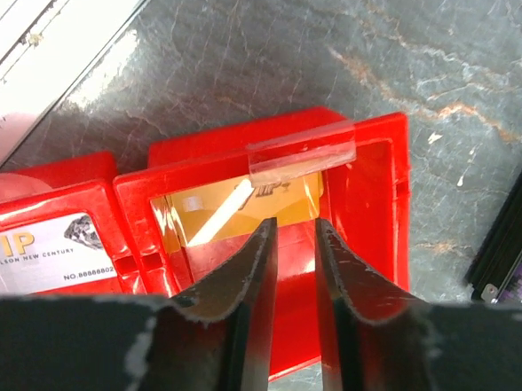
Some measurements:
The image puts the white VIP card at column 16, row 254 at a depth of one hundred ninety-four millimetres.
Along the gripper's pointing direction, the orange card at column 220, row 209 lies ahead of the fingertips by forty-six millimetres.
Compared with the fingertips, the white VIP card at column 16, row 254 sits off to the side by one hundred forty-three millimetres to the left.
